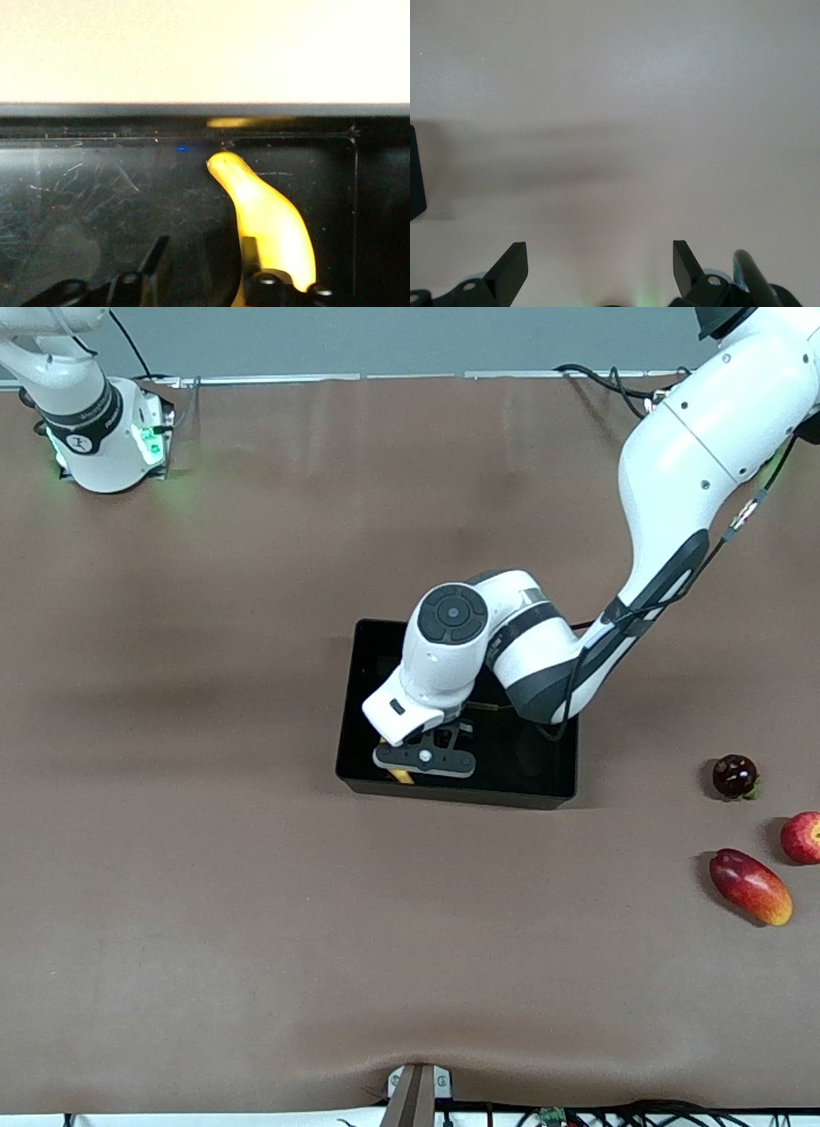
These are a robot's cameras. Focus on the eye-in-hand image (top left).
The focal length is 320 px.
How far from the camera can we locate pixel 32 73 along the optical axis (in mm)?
181

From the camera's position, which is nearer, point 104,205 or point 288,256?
point 288,256

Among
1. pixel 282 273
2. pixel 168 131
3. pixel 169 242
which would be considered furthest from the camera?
pixel 168 131

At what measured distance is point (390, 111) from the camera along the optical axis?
94 millimetres

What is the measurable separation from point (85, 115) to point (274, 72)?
0.13 meters

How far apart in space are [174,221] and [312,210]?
0.08 meters

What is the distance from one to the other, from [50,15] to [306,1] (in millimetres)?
148

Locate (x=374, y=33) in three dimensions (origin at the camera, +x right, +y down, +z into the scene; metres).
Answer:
(0.106, -0.075, 0.188)

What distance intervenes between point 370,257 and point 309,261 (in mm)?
59

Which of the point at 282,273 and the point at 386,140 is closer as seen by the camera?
the point at 282,273

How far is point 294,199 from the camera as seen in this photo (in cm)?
19.0

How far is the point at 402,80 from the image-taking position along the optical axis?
191 millimetres

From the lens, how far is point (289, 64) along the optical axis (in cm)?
18.7

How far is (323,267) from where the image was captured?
0.19 meters

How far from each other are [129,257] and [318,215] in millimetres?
115

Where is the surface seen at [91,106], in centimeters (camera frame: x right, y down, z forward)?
(-3.1, -1.3, 8.9)

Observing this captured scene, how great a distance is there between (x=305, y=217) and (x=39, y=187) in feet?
0.51

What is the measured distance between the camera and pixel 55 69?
18.1 cm

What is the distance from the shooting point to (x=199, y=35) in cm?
18.4

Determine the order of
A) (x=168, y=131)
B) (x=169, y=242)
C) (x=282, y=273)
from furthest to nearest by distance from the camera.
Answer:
(x=168, y=131) → (x=169, y=242) → (x=282, y=273)

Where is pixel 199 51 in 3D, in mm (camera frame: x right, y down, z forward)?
(-3, -59, 184)

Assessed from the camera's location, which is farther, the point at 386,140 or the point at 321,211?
the point at 321,211

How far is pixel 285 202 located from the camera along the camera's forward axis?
15.9cm
